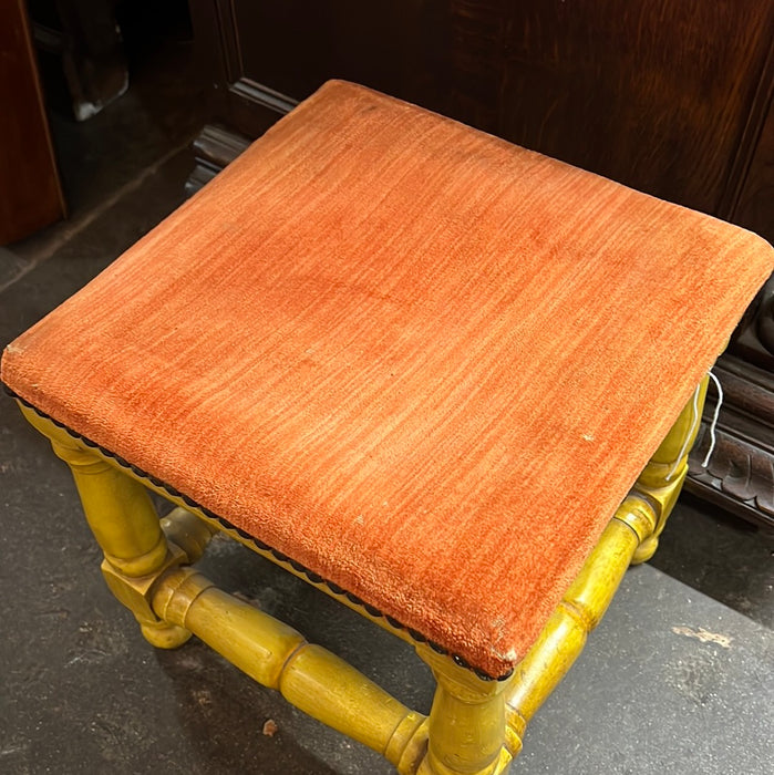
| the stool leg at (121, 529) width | 5 centimeters |
